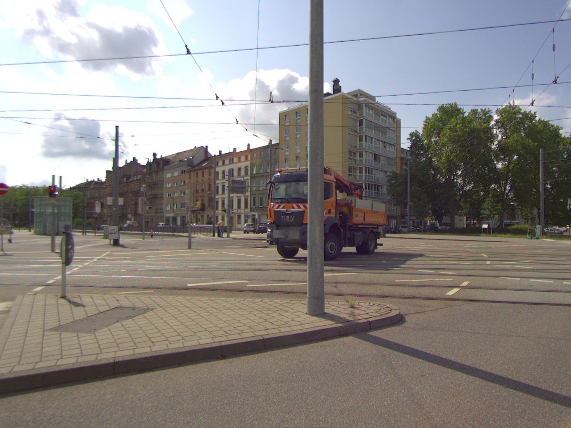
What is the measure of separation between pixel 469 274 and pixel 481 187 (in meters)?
50.9

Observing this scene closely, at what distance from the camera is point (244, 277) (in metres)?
8.98

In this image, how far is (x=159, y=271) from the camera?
986 cm

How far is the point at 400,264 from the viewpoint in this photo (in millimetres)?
11520

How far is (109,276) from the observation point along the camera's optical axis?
9141mm

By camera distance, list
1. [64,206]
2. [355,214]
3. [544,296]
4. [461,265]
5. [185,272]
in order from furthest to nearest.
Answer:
1. [64,206]
2. [355,214]
3. [461,265]
4. [185,272]
5. [544,296]

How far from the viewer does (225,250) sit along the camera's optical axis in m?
17.4

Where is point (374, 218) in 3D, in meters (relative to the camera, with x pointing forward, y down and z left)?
(17.45, 0.22, -4.48)

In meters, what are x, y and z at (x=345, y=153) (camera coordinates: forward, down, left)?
(59.51, -9.92, -10.33)

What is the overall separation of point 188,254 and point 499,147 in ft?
170

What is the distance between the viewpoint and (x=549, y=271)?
378 inches

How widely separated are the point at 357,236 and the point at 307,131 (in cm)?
1178

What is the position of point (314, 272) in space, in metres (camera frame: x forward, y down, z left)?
(4.89, 0.79, -0.41)

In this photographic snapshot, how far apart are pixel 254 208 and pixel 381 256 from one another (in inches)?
2430

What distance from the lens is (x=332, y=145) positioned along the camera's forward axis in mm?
59650

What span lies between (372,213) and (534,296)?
11.1 metres

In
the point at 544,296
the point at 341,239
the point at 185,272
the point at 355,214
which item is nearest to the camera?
the point at 544,296

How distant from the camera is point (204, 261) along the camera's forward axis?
12.6 metres

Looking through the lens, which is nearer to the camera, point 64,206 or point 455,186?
point 64,206

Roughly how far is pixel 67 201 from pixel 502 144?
57902 millimetres

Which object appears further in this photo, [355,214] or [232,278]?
[355,214]

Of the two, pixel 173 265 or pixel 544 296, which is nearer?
pixel 544 296

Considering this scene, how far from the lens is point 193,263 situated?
467 inches
